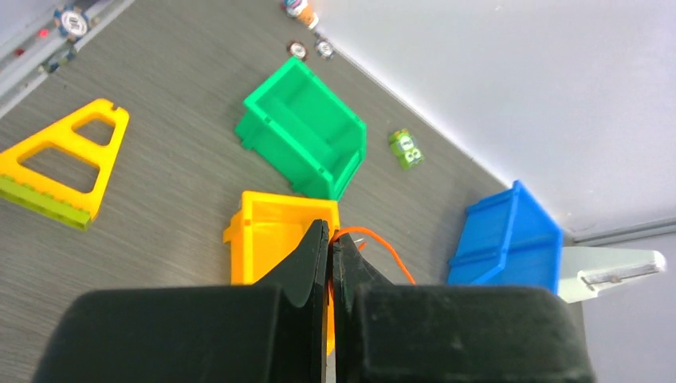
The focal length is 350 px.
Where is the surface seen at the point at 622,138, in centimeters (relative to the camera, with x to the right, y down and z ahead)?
(56.1, -10.6, 67.3)

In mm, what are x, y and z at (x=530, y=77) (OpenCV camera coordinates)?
(350, -208, 621)

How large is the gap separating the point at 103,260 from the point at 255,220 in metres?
0.164

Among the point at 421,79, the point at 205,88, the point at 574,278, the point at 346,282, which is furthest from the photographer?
the point at 574,278

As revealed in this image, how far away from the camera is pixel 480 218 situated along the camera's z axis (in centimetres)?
65.6

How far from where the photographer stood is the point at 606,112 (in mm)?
639

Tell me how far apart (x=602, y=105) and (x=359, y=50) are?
46.1 cm

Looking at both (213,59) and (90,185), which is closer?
(90,185)

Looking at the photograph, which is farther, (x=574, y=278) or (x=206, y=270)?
(x=574, y=278)

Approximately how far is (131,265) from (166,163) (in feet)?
0.399

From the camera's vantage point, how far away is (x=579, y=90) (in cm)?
61.7

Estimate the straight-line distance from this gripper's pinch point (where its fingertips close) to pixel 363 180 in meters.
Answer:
0.431

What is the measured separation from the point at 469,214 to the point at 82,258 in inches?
24.83

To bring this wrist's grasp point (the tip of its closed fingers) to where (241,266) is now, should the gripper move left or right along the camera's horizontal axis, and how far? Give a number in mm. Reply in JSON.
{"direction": "left", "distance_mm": 93}

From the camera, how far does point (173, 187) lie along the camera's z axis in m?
0.403

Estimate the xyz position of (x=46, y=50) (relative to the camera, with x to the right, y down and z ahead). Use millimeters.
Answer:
(-328, -159, 384)

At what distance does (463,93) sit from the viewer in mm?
682

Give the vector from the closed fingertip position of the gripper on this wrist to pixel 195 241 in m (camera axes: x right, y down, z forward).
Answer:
(-0.161, 0.038, 0.248)

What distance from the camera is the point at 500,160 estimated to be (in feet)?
2.641

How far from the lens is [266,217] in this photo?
1.406 ft

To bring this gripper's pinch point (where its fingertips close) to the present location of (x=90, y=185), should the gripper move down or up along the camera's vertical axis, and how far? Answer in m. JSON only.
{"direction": "up", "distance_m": 0.025}

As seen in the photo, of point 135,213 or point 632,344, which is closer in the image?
point 135,213

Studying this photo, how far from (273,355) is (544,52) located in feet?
2.294

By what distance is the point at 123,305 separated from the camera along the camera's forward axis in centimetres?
3.3

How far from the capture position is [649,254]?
68.3 centimetres

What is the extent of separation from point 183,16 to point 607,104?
73.2cm

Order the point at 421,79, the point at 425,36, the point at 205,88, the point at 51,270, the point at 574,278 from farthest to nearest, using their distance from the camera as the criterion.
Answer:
the point at 574,278 → the point at 421,79 → the point at 425,36 → the point at 205,88 → the point at 51,270
